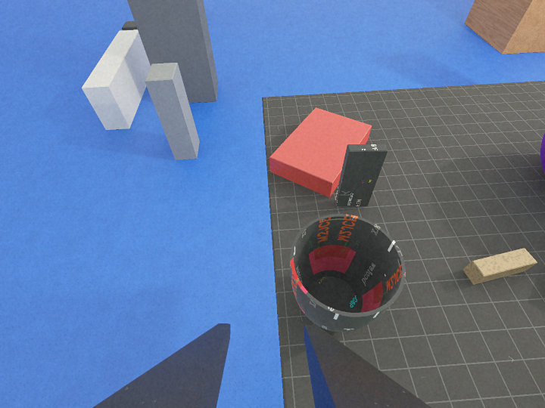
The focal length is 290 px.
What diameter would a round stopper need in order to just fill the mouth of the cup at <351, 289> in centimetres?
approx. 8 centimetres
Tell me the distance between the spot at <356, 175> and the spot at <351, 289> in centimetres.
approx. 12 centimetres
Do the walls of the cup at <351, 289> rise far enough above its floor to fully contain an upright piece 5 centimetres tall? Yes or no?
yes
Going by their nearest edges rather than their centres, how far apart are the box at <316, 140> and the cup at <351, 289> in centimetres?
approx. 9 centimetres
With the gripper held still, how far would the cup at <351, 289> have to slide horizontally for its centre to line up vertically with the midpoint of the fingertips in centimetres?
approx. 8 centimetres
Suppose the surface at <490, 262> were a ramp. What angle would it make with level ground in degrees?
approx. 0°
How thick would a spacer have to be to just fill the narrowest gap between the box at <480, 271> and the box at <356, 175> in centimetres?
approx. 12 centimetres
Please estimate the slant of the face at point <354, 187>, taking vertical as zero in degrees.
approx. 0°
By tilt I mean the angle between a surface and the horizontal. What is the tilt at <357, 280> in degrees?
approx. 68°
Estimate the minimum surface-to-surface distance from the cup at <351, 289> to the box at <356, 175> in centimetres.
approx. 8 centimetres
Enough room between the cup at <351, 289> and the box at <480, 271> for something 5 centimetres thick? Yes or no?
yes
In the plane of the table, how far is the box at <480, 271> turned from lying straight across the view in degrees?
approx. 13°
